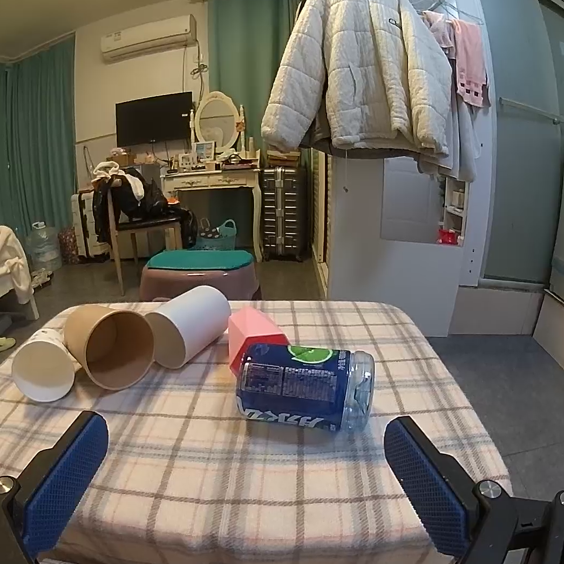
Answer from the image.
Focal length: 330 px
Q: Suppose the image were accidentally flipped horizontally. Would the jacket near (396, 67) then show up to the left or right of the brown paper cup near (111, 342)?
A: left
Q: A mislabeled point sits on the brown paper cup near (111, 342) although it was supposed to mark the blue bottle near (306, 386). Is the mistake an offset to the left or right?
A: left
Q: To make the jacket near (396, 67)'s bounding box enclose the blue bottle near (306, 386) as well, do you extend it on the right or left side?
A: left
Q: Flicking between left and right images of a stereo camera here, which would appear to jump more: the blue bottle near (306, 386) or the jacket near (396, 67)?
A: the blue bottle
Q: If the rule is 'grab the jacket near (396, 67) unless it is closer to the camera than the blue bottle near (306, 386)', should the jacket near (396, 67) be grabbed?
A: yes
